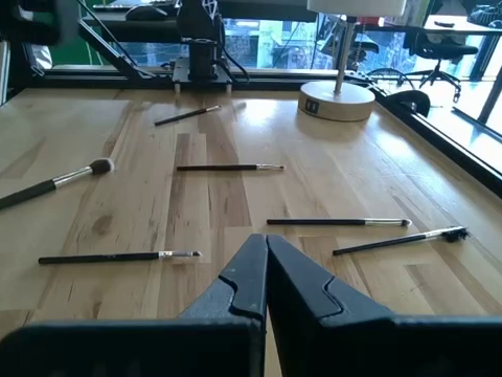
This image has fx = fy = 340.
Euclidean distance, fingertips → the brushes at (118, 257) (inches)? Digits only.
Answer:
9
